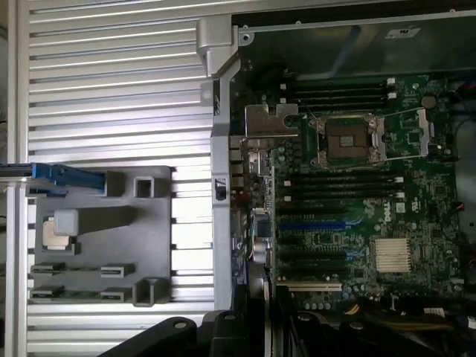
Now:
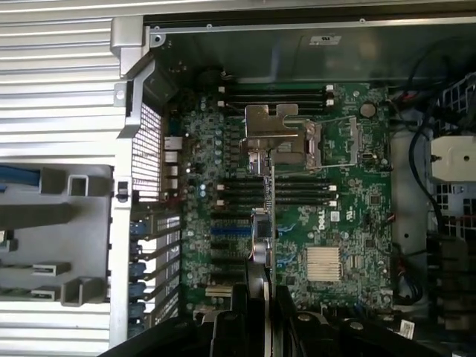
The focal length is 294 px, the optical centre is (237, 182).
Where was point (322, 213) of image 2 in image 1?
[387, 205]
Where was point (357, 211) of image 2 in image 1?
[422, 202]
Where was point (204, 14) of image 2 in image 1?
[293, 11]
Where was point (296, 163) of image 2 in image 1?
[359, 156]
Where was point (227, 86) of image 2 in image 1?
[288, 83]
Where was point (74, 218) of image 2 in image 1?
[136, 220]
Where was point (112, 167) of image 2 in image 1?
[172, 168]
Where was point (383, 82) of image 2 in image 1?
[442, 73]
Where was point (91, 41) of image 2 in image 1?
[144, 44]
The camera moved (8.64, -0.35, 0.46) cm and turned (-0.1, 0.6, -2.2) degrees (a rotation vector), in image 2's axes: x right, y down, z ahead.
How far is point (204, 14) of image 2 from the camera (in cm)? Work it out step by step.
Same point in image 1: (293, 11)
Lens distortion: small
With the camera's turn undone = (293, 11) rotated by (0.1, -0.6, 2.2) degrees = (296, 13)
Disparity in x = 296 - 204 = 92 px
Pixels from centre = 296 - 237 = 59 px
Depth = (focal length * move right - pixels from centre * move ahead) / disparity = (294 * 8.64 - 59 * 0.46) / 92 = (2540.16 - 27.14) / 92 = 2513.02 / 92 = 27.3 cm
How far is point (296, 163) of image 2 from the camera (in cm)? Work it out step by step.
Same point in image 1: (359, 156)
Lens distortion: small
With the camera's turn undone = (359, 156) rotated by (0.1, -0.6, 2.2) degrees = (356, 160)
Disparity in x = 356 - 296 = 60 px
Pixels from centre = 356 - 237 = 119 px
Depth = (focal length * move right - pixels from centre * move ahead) / disparity = (294 * 8.64 - 119 * 0.46) / 60 = (2540.16 - 54.74) / 60 = 2485.42 / 60 = 41.4 cm
